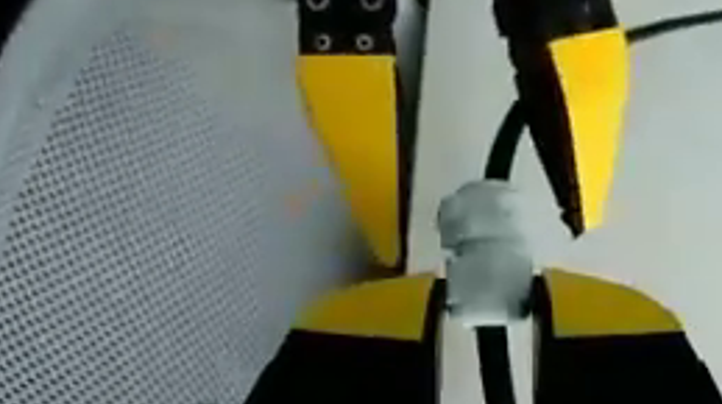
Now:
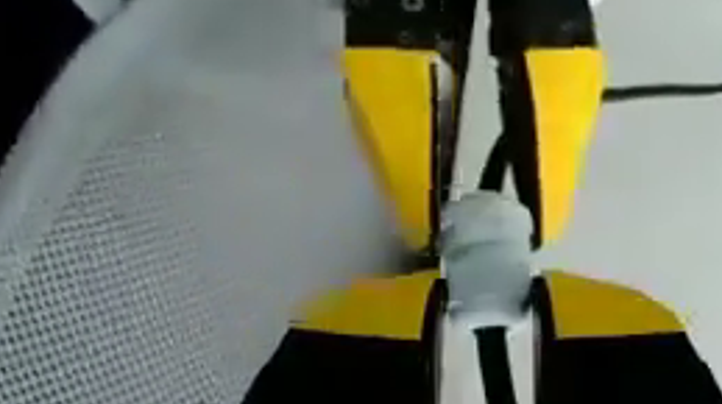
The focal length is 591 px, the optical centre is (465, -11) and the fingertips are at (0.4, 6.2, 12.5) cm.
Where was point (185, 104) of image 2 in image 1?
[150, 44]
